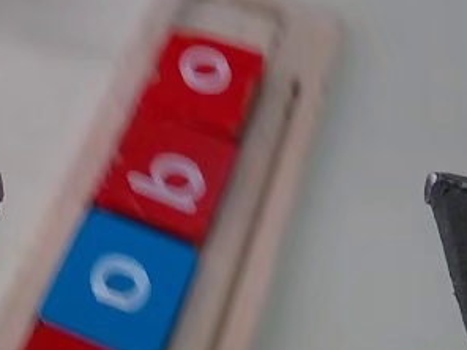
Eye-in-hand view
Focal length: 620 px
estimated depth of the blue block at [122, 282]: 15 cm
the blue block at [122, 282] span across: 3 cm
